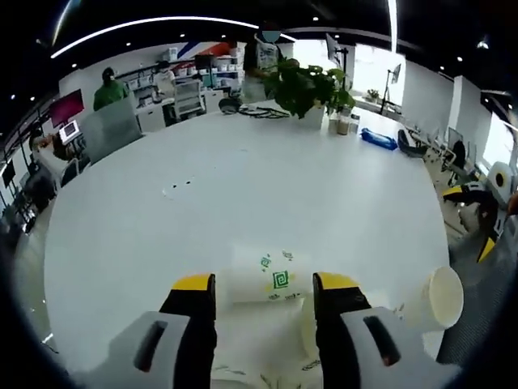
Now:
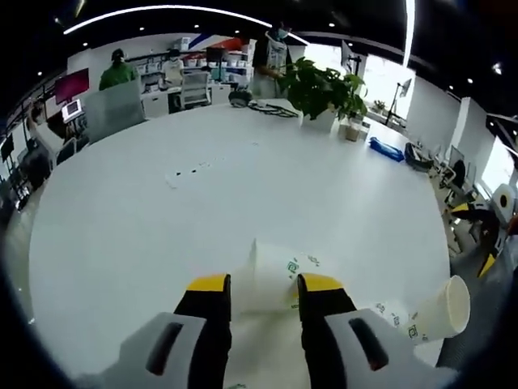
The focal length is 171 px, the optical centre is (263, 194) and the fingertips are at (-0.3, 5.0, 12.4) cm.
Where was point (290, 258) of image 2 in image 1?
[264, 255]
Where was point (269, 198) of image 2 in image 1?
[260, 201]
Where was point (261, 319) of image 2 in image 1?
[248, 310]
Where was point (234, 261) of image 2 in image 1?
[225, 264]
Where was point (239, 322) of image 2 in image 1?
[230, 313]
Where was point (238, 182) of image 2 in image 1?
[229, 189]
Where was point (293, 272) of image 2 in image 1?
[266, 266]
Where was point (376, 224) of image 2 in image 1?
[368, 217]
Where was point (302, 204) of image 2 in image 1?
[291, 204]
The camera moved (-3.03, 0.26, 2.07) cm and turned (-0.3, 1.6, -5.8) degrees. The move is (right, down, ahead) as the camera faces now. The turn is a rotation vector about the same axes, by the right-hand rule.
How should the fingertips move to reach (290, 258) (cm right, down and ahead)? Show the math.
Same point in image 1: (264, 255)
Lens distortion: small
Corrected for the turn = (264, 255) rotated by (0.3, -1.6, 5.8) degrees = (253, 254)
Shift in x = 253 - 290 = -37 px
Pixels from centre = 253 - 263 = -10 px
Depth = (focal length · move right - pixels from centre · move ahead) / shift = (171 · (-3.03) - (-10) · 2.07) / (-37) = (-518.13 - (-20.7)) / (-37) = -497.43 / (-37) = 13.4 cm
Right of the camera ≈ 2.3 cm
Down from the camera ≈ 5.4 cm
Offset = (right, down, depth) - fingertips = (2.3, 5.4, 13.4) - (-0.3, 5.0, 12.4) = (2.6, 0.4, 1.0) cm
Between the fingers? maybe
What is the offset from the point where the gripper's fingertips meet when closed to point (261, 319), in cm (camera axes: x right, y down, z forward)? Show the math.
Same point in image 1: (248, 310)
Lens distortion: too large to triangulate
Depth ≈ 14.0 cm
Right of the camera ≈ -0.2 cm
Down from the camera ≈ 12.7 cm
Offset = (right, down, depth) - fingertips = (-0.2, 12.7, 14.0) - (-0.3, 5.0, 12.4) = (0.1, 7.7, 1.6) cm
Between the fingers? no
